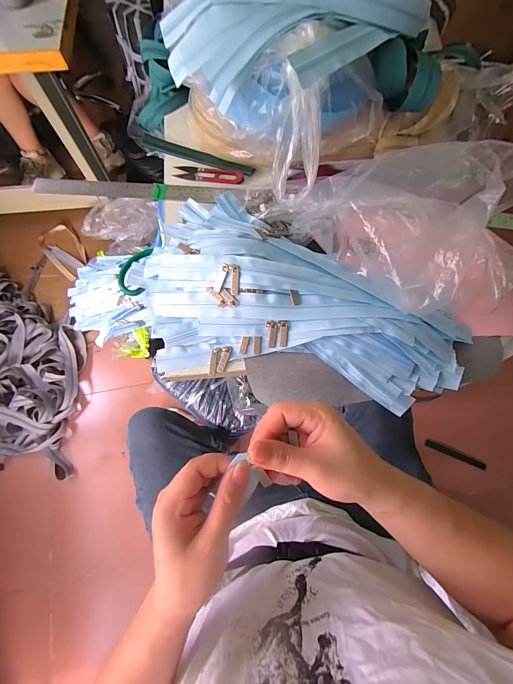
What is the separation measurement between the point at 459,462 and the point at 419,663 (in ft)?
3.27

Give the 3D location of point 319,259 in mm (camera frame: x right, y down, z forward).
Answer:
(89, -116, 416)

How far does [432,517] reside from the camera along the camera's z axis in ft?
0.90

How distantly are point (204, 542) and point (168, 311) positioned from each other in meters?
0.29

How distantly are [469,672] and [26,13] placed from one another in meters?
1.18

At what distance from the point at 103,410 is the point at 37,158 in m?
1.01

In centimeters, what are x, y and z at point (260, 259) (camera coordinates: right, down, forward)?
(0.5, -10.6, 38.2)

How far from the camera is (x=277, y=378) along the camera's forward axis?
415 mm

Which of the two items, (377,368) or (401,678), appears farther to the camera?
(377,368)

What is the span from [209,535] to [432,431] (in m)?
1.08

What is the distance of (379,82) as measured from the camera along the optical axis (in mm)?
386

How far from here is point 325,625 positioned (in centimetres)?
26.9

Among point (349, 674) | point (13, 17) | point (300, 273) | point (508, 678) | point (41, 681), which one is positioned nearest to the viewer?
point (508, 678)

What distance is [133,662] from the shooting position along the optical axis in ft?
0.80

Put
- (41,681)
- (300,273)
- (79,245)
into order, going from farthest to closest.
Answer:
(79,245) → (41,681) → (300,273)

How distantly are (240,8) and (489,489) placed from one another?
1.36m

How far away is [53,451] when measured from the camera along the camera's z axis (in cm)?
103.7

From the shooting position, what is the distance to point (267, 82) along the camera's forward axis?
345 mm

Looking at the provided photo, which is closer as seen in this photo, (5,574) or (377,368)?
(377,368)

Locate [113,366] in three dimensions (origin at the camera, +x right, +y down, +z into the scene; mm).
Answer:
(-552, 95, 1141)

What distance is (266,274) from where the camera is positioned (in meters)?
0.38

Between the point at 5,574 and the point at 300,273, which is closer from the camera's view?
the point at 300,273

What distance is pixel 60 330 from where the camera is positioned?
3.693 feet
